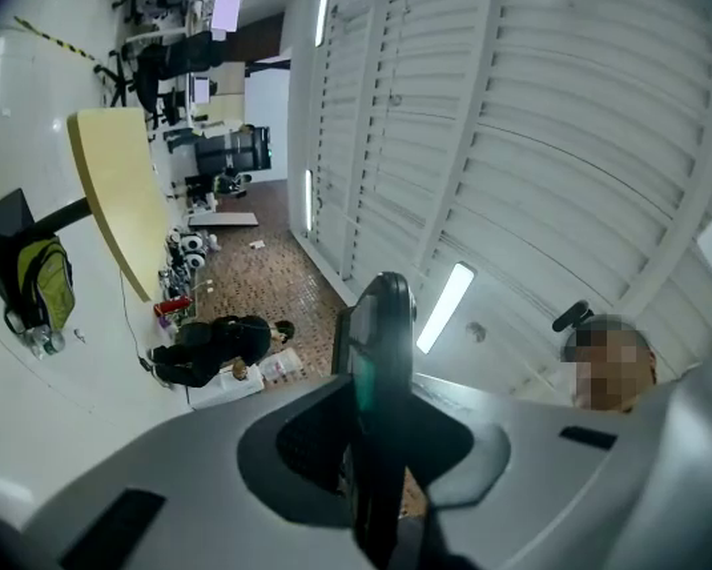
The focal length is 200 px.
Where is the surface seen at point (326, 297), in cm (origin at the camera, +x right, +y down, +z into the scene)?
(-49.1, 21.5, 336.0)

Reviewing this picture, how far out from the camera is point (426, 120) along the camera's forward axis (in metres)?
1.512

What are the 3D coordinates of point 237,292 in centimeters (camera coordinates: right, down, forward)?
(-200.4, 14.1, 316.1)

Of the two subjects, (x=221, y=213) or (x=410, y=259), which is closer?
(x=410, y=259)

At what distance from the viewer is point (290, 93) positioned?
285.0 centimetres

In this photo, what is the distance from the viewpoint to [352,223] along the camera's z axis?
2.977m

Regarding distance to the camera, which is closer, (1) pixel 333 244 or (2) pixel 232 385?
(2) pixel 232 385

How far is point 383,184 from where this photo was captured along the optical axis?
227.9cm

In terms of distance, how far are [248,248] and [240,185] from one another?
138.8cm

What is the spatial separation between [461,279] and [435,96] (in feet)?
5.546

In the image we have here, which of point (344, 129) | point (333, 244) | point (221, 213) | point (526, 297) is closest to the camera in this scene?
point (526, 297)

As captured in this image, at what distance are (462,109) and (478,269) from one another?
1.345 m

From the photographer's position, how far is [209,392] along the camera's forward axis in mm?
1685

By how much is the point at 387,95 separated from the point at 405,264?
6.719 feet

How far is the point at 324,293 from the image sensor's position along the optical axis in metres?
3.430

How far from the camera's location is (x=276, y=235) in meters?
4.672

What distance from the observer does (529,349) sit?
141.4 centimetres
